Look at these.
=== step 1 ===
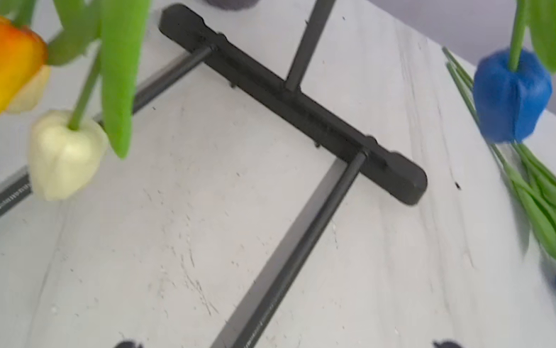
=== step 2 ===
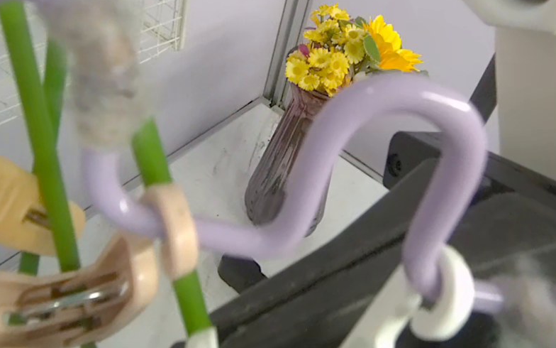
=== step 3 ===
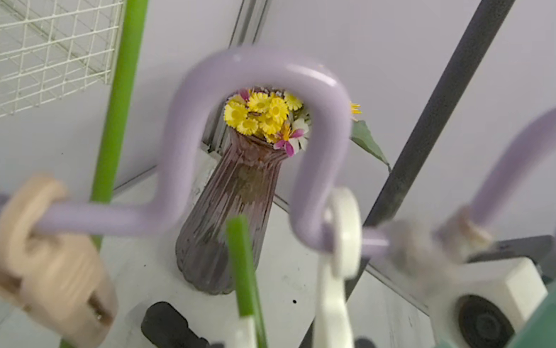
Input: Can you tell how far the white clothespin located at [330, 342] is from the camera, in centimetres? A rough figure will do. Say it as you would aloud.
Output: Eight centimetres
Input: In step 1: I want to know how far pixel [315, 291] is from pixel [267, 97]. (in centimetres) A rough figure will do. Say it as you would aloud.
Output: Eighteen centimetres
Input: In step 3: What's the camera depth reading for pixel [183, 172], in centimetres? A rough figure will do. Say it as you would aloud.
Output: Eight centimetres
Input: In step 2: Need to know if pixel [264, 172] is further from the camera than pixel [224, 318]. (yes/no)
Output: Yes
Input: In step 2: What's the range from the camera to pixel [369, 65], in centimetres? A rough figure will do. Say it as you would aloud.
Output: Forty-five centimetres
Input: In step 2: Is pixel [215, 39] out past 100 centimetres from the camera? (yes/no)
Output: No
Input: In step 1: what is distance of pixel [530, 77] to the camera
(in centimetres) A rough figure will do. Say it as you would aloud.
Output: Twenty-one centimetres
